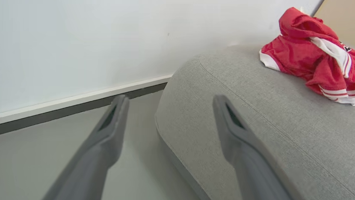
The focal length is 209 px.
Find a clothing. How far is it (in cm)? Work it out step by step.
Position in the image: (315, 58)
Edges: (308, 88), (336, 35)
Span in the image = sqrt((336 - 308)**2 + (88 - 35)**2) = 60 px
True span ~ 11.5 cm
Distance = focal length * true span / span in the image = 209 * 11.5 / 60 = 40.1 cm
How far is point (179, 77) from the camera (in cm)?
48.5
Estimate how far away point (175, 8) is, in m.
0.650
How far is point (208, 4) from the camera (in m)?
0.729
